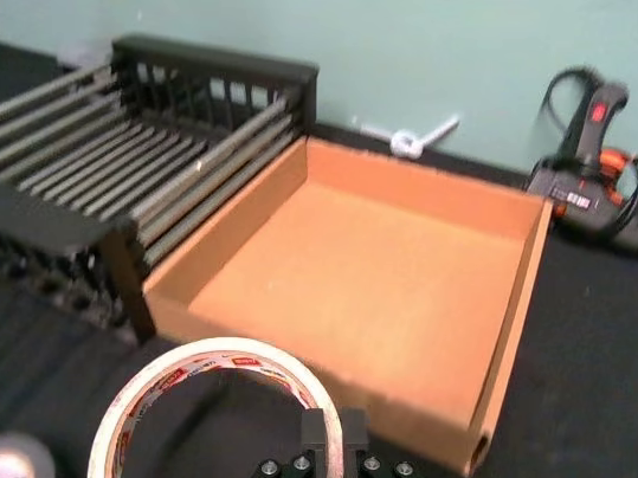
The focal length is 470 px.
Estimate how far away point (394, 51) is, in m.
0.41
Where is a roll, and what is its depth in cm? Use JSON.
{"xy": [204, 355], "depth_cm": 19.3}
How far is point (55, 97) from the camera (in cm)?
40.3
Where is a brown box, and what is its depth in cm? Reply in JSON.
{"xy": [386, 269], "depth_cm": 32.9}
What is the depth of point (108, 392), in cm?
26.0
